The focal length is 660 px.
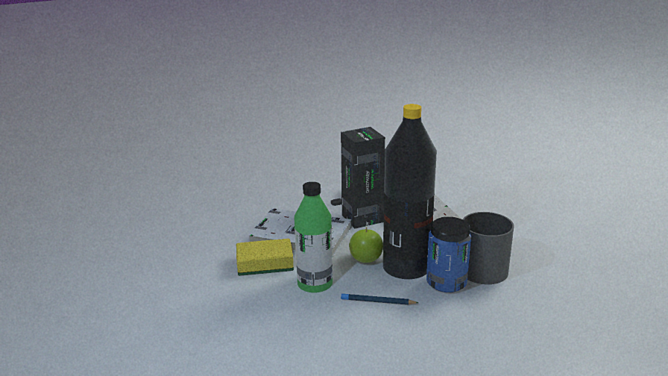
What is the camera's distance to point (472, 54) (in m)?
2.600

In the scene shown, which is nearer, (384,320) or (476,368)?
(476,368)

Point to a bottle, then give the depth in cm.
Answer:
(408, 197), 111.0 cm

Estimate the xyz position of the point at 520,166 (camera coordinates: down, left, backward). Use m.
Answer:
(-0.052, -0.459, -1.618)

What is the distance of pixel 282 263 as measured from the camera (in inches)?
47.34

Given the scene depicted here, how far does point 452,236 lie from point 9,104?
1652 mm

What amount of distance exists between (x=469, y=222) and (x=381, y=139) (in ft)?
0.785

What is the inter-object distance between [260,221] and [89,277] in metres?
0.344

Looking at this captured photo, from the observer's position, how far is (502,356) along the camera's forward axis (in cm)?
99.1

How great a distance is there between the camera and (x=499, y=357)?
38.97 inches

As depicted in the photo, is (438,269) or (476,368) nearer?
(476,368)

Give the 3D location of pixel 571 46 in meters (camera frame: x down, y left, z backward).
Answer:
(-0.577, -0.970, -2.681)

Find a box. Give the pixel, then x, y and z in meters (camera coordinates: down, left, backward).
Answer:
(362,176), at (-0.023, -0.057, -1.306)

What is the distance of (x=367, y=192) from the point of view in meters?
1.327

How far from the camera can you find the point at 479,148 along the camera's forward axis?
1725 millimetres

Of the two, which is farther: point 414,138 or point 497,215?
point 497,215

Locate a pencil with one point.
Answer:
(377, 299)

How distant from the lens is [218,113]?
2.008 metres

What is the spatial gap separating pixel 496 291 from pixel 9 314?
0.833 metres

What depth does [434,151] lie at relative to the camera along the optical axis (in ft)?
3.615
